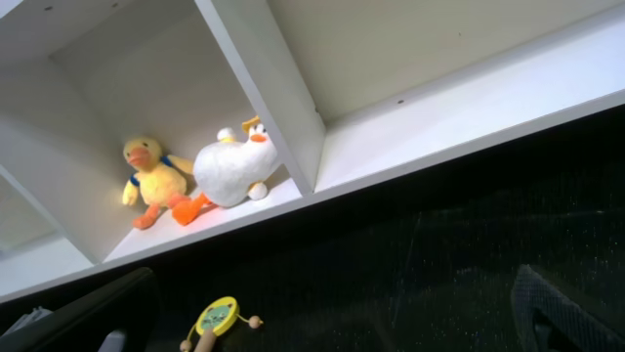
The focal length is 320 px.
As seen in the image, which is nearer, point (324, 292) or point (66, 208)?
point (324, 292)

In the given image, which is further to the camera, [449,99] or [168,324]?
[168,324]

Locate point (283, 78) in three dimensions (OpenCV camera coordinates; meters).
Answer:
(-0.031, -0.114, 0.363)

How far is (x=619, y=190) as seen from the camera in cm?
27.5

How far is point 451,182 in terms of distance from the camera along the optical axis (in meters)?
0.383

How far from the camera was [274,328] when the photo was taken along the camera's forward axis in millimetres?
316

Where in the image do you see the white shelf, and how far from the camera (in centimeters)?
[410, 147], 31.6 centimeters

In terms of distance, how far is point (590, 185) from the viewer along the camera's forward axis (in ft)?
0.961

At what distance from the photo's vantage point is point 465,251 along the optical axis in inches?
11.53

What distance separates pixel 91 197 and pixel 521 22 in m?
0.613

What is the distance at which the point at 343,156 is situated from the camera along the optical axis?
0.365 metres

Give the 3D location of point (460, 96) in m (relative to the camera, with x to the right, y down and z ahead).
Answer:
(0.170, -0.094, 0.362)

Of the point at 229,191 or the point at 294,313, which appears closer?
the point at 294,313

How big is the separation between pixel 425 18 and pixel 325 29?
129 millimetres

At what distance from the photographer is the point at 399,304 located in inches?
10.89

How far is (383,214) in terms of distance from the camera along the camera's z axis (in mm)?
390

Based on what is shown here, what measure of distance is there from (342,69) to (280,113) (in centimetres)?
17.9

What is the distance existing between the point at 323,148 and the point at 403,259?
171mm
